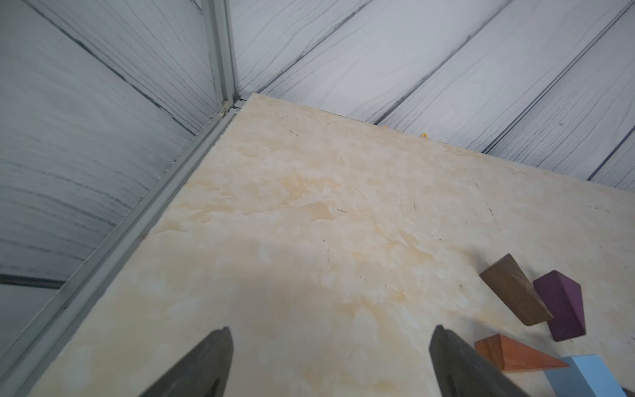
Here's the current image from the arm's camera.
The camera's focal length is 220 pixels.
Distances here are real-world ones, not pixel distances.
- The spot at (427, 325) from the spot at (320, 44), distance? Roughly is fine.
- About 40 centimetres
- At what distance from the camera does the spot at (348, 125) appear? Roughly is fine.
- About 39 centimetres
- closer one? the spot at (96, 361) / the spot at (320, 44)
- The spot at (96, 361)
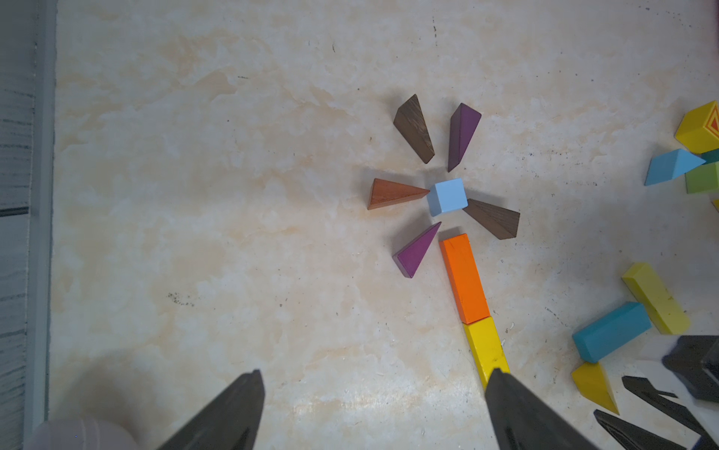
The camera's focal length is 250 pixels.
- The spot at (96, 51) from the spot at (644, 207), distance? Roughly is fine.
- About 64 centimetres
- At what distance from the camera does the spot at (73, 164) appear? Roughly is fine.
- About 25 centimetres
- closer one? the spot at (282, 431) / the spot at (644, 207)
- The spot at (282, 431)
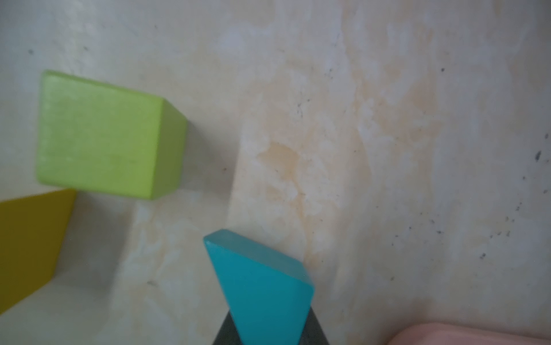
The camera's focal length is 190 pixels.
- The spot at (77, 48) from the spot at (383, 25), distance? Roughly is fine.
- About 14 centimetres
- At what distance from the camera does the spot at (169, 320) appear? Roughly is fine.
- About 10 centimetres
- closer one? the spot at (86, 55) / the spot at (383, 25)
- The spot at (86, 55)
